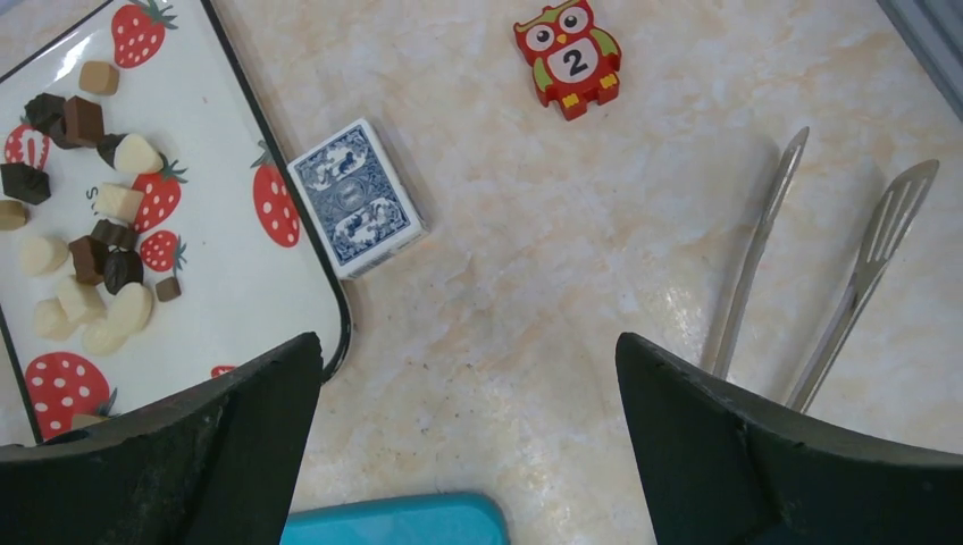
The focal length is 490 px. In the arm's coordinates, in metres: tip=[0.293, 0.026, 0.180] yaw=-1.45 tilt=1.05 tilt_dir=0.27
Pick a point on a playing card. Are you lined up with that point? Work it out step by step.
Playing card: at (366, 218)
Where the gripper would land if lowered straight down: (537, 351)
Gap right in the image ~ -0.107 m
Gap up in the image ~ 0.084 m
Image right, in the arm's axes = (cos(yaw), sin(yaw)) = (cos(-1.45), sin(-1.45)) = (0.121, -0.993)
Image up, in the arm's axes = (-sin(yaw), cos(yaw)) = (0.993, 0.121)
Move = gap right * image right + gap up * image up = -0.107 * (0.121, -0.993) + 0.084 * (0.993, 0.121) = (0.070, 0.116) m
Target = tip + move = (0.293, 0.026) + (0.070, 0.116) = (0.363, 0.142) m
Distance to move = sqrt(0.070**2 + 0.116**2) = 0.135 m
Lined up (within 0.02 m)? 0.135 >= 0.02, so no
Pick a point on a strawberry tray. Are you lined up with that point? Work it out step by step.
Strawberry tray: at (228, 239)
Where the gripper would land if lowered straight down: (537, 351)
Gap right in the image ~ -0.224 m
Gap up in the image ~ 0.081 m
Image right, in the arm's axes = (cos(yaw), sin(yaw)) = (cos(-1.45), sin(-1.45)) = (0.121, -0.993)
Image up, in the arm's axes = (-sin(yaw), cos(yaw)) = (0.993, 0.121)
Move = gap right * image right + gap up * image up = -0.224 * (0.121, -0.993) + 0.081 * (0.993, 0.121) = (0.053, 0.232) m
Target = tip + move = (0.293, 0.026) + (0.053, 0.232) = (0.346, 0.258) m
Distance to move = sqrt(0.053**2 + 0.232**2) = 0.238 m
Lined up (within 0.02 m)? 0.238 >= 0.02, so no
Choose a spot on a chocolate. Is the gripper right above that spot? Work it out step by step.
Chocolate: at (82, 112)
Where the gripper would land if lowered straight down: (537, 351)
Gap right in the image ~ -0.349 m
Gap up in the image ~ 0.181 m
Image right, in the arm's axes = (cos(yaw), sin(yaw)) = (cos(-1.45), sin(-1.45)) = (0.121, -0.993)
Image up, in the arm's axes = (-sin(yaw), cos(yaw)) = (0.993, 0.121)
Move = gap right * image right + gap up * image up = -0.349 * (0.121, -0.993) + 0.181 * (0.993, 0.121) = (0.138, 0.368) m
Target = tip + move = (0.293, 0.026) + (0.138, 0.368) = (0.431, 0.394) m
Distance to move = sqrt(0.138**2 + 0.368**2) = 0.393 m
Lined up (within 0.02 m)? 0.393 >= 0.02, so no
